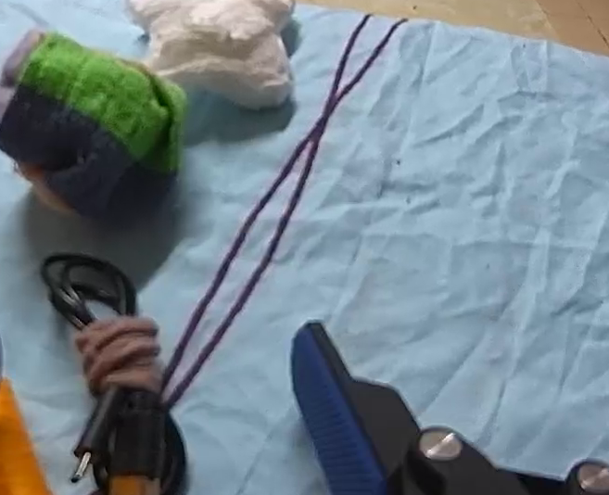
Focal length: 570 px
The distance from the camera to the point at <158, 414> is 5 inches.
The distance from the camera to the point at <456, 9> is 63 inches.
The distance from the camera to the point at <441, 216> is 7 inches.
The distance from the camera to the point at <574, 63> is 8 inches.
